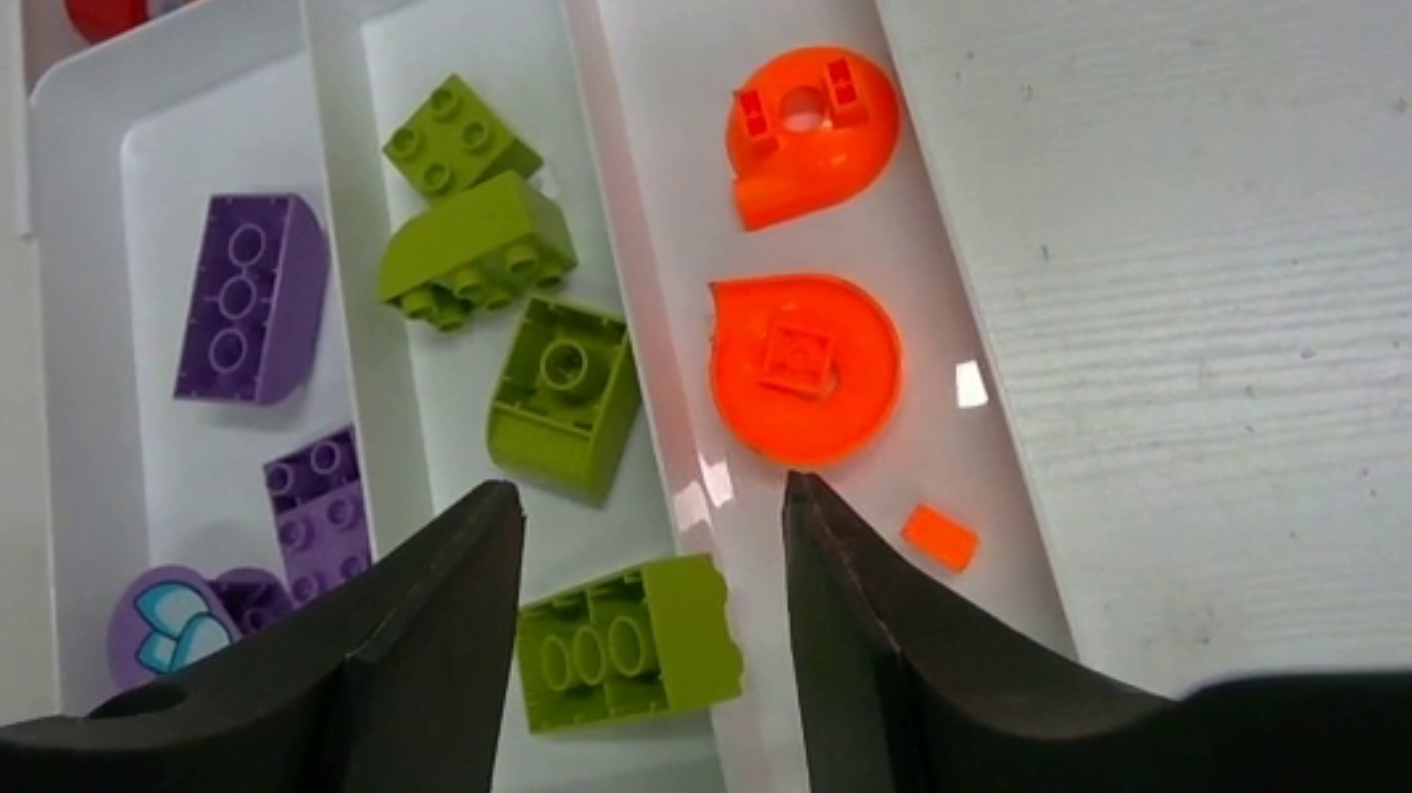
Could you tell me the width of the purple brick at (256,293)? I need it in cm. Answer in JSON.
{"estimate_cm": 3.8}
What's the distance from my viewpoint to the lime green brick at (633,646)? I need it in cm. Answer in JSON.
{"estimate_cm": 23.2}
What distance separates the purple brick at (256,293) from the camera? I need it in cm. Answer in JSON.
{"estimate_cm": 30.4}
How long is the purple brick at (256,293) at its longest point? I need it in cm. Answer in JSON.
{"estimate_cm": 6.3}
